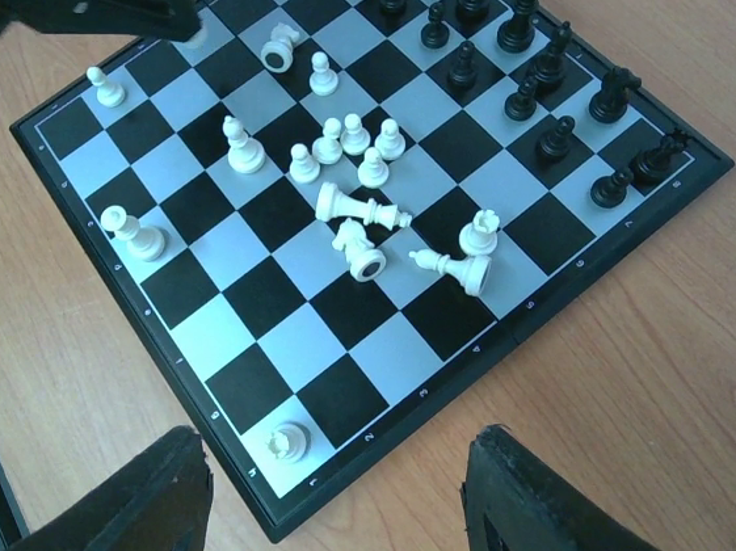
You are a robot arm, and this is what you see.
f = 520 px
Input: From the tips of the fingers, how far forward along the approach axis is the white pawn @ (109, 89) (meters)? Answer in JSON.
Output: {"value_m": 0.236}
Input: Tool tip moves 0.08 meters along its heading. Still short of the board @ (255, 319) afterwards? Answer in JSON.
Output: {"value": true}
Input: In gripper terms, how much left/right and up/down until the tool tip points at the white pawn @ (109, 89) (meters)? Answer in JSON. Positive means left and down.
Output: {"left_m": 0.132, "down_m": -0.039}
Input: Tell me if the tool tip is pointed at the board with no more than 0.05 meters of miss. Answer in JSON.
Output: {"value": false}
